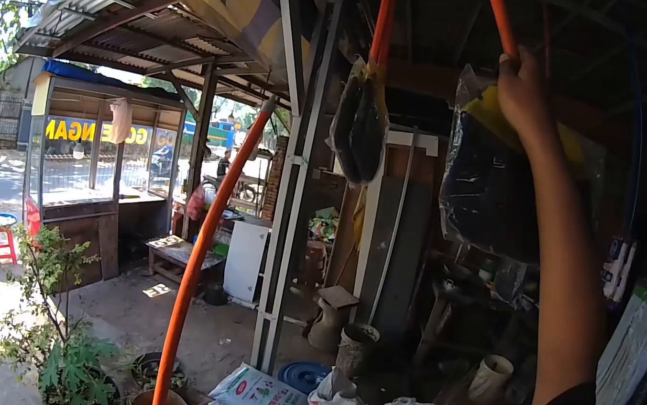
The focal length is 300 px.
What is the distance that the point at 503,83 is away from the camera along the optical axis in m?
0.25

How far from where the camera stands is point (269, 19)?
0.95 metres

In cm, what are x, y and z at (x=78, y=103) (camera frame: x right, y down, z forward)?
(-228.0, -93.2, 193.7)

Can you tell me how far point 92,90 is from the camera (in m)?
2.04

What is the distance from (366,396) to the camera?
6.545 ft

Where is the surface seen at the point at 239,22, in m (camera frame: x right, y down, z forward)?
(-0.283, -0.619, 0.850)

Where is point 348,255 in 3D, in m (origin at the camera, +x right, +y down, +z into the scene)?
(0.224, 0.484, 2.651)

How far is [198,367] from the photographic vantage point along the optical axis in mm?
1807

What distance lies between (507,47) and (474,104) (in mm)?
113

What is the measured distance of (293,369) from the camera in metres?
1.59

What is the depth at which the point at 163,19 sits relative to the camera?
1.73m

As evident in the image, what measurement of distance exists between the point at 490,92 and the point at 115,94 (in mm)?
3162

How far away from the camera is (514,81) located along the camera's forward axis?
23.6cm

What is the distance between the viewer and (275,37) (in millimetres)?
1030
